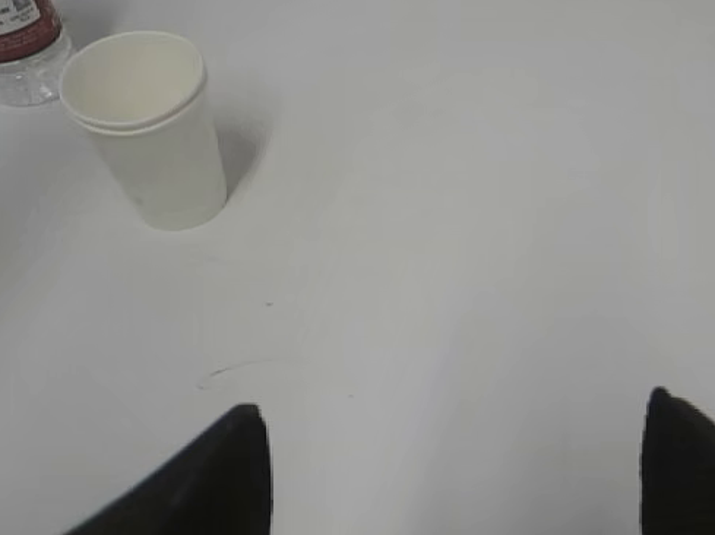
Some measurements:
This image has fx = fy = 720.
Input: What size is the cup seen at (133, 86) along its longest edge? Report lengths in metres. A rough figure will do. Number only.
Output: 0.10
